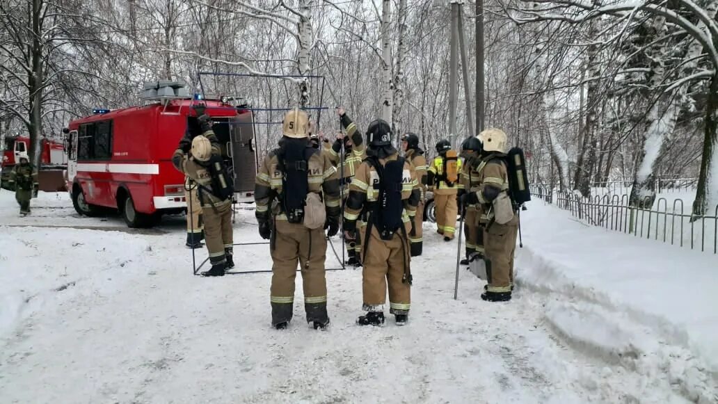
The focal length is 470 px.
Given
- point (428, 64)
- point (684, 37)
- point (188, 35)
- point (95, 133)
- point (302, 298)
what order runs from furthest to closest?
point (428, 64) > point (188, 35) > point (95, 133) > point (684, 37) > point (302, 298)

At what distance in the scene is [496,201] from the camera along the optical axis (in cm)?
537

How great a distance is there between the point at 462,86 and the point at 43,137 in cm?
2282

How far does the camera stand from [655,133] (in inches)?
336

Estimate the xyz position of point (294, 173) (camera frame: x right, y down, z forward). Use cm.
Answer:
(-63, -28, 457)

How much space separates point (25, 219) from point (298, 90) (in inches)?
318

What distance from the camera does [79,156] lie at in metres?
12.5

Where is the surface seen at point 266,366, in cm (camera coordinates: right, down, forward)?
(-76, 135, 387)

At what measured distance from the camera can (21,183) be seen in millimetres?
12875

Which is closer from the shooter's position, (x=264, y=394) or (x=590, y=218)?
(x=264, y=394)

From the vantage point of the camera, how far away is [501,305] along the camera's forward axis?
212 inches

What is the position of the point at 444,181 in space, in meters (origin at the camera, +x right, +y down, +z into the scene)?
(1.71, -0.42, 9.41)

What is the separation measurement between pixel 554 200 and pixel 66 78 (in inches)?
645

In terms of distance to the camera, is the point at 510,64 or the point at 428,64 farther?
the point at 428,64

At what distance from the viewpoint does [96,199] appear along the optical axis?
1219cm

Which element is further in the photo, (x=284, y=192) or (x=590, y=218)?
(x=590, y=218)

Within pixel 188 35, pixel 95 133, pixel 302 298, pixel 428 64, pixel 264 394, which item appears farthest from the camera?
pixel 428 64

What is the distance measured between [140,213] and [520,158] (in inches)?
340

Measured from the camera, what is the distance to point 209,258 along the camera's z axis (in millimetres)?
6848

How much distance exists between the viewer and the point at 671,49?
8211mm

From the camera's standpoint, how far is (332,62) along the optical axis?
1784cm

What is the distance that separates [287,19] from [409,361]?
31.8 ft

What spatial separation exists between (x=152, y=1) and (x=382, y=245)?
20411 mm
